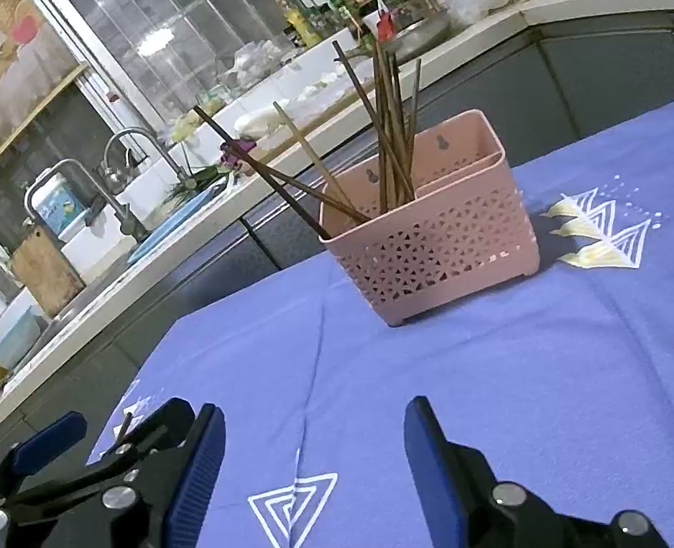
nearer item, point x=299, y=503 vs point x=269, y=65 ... Point x=299, y=503.
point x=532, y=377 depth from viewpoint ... 272 mm.
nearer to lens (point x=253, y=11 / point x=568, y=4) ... Point x=568, y=4.
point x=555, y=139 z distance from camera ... 907 mm.
